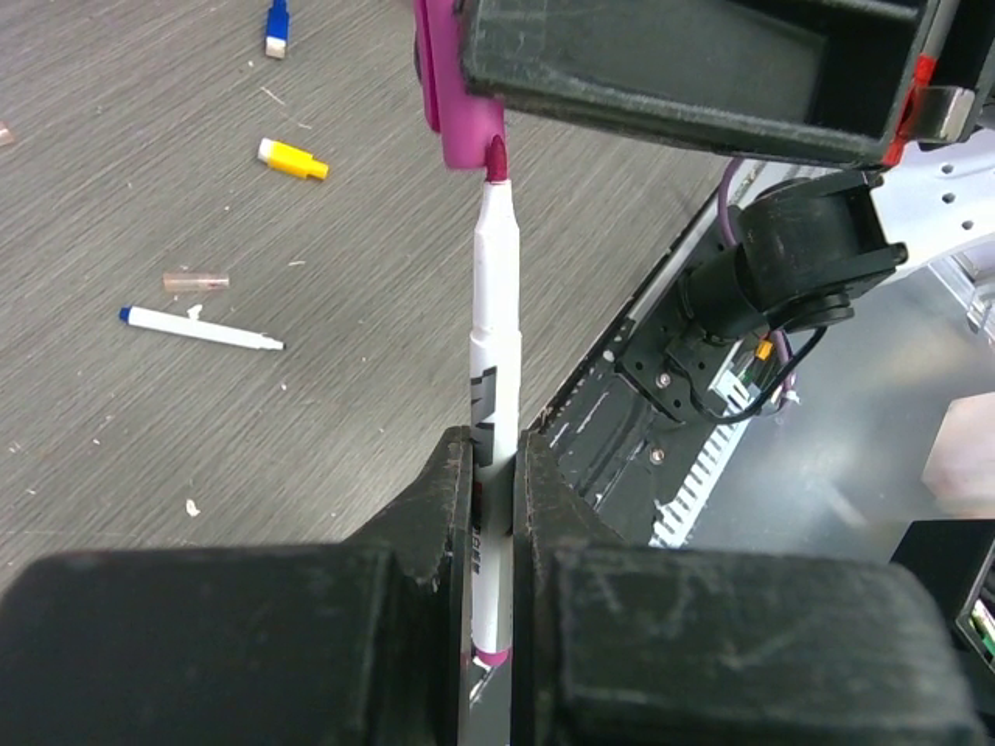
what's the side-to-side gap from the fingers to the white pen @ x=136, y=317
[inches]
7.5in left
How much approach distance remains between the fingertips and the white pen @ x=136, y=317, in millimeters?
144mm
